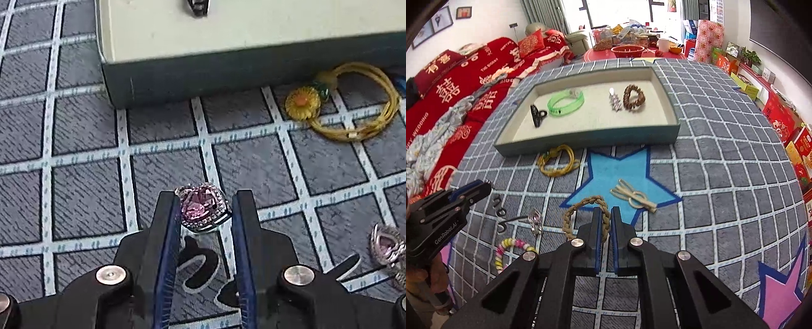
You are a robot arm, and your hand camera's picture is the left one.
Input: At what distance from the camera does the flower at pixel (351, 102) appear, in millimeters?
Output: About 202 millimeters.
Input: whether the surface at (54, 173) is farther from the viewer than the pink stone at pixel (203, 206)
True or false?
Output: true
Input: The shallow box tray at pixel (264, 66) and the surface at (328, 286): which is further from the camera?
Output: My answer is the shallow box tray at pixel (264, 66).
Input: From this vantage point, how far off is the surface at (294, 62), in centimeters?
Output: 18.7 centimeters or so.
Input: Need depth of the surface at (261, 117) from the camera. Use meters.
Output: It's roughly 0.195 meters from the lens.
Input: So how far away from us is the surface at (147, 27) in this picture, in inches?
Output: Roughly 8.7 inches.
